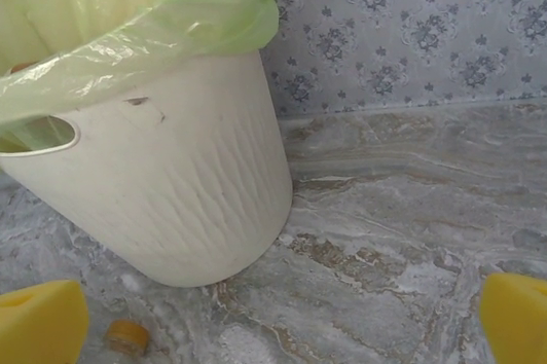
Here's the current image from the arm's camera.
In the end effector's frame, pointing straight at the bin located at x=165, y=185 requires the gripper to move down.
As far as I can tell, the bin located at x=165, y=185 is 301 millimetres from the camera.
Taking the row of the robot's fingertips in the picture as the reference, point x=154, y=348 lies below it.
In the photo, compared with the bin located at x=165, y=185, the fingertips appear lower.
